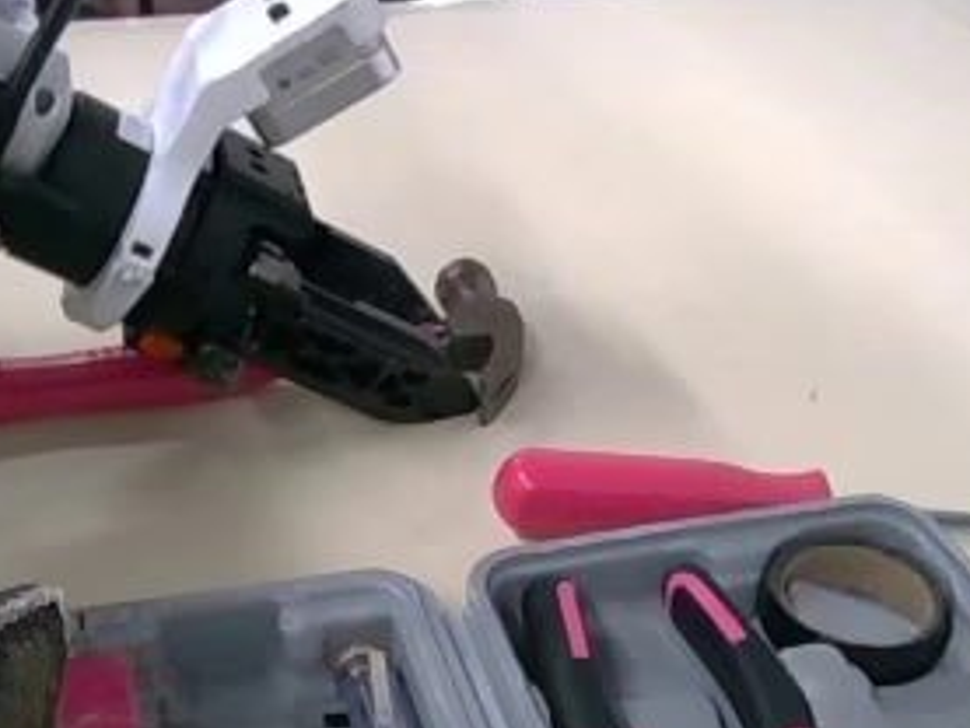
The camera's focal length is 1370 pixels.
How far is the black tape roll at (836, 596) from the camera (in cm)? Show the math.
True size ~ 4.2 cm
Edge pixels: (764, 570), (948, 638)
Apparent size = sqrt((948 - 764)**2 + (638 - 570)**2) = 196 px
Distance = focal length * true size / apparent size = 1370 * 4.2 / 196 = 29.4 cm
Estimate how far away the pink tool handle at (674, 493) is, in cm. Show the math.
True size ~ 8.5 cm
Edge pixels: (495, 493), (831, 493)
Apparent size = 831 - 495 = 336 px
Distance = focal length * true size / apparent size = 1370 * 8.5 / 336 = 34.7 cm
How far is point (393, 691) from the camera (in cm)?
29.4
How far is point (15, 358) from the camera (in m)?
0.437
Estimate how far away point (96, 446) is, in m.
0.394
